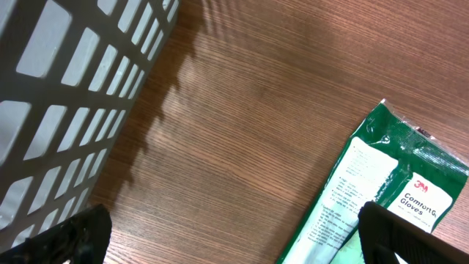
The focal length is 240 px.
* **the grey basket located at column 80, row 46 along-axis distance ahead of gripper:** 0.037 meters.
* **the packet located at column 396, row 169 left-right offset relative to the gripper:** Right by 0.167 meters.
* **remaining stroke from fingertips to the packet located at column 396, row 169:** 0.131 meters.
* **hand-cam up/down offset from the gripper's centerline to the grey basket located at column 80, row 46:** Up by 0.061 meters.
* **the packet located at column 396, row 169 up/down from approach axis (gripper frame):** Down by 0.069 meters.
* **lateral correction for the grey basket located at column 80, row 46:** Left.
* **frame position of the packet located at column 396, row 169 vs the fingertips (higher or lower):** Higher.
